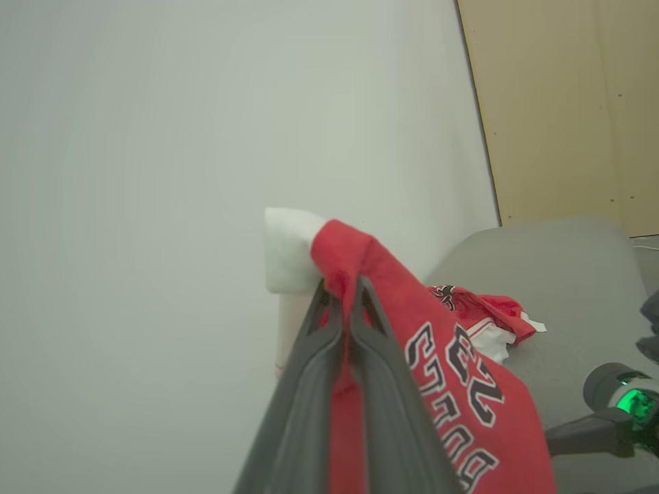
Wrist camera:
The depth of the surface at (x=596, y=109) is 52 in.
Of the sofa near (x=549, y=274) and the bare white wall near (x=82, y=206), the shallower in depth is the bare white wall.
Depth-wise, of the surface at (x=234, y=173) and the surface at (x=596, y=116), the nearer is the surface at (x=234, y=173).
The surface at (x=407, y=38) appears at a camera distance of 46 in.
